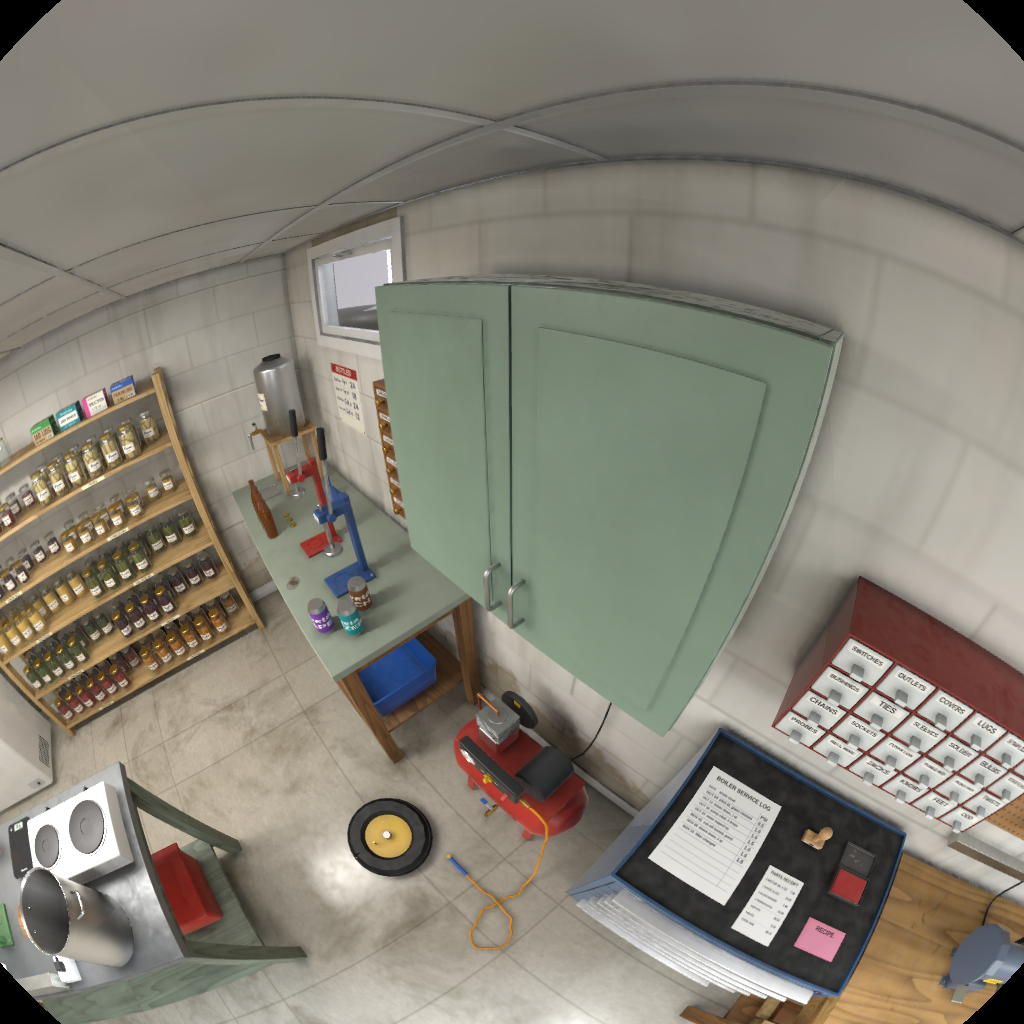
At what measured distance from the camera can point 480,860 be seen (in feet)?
4.140

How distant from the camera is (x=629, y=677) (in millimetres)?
578

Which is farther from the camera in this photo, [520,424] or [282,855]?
[282,855]

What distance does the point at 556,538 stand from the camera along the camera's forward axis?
573 mm

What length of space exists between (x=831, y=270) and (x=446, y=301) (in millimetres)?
557

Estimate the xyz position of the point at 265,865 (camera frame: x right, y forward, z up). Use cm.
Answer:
(-108.4, 109.3, -155.4)

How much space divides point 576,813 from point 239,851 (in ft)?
5.045

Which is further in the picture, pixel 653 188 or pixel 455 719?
pixel 455 719

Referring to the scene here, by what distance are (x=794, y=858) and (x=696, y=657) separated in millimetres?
708

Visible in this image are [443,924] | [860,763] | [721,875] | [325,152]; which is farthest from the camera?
[443,924]

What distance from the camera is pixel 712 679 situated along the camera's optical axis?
0.839 m

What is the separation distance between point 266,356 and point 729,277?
80.79 inches

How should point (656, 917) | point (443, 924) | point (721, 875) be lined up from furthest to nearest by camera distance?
point (443, 924), point (721, 875), point (656, 917)

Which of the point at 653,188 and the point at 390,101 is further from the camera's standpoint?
the point at 653,188

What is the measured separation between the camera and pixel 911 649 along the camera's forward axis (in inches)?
14.59

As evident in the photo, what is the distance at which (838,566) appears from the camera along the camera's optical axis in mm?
534

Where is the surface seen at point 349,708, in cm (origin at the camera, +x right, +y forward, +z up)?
(-84.6, 185.9, -102.2)

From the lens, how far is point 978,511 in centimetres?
31.4

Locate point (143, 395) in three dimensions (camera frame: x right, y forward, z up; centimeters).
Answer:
(-167.1, 128.1, 52.8)

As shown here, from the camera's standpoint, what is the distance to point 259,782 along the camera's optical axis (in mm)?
1433

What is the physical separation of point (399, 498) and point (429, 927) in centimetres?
169.8

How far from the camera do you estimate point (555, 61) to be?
0.200m

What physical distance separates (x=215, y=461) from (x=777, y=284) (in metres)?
2.569
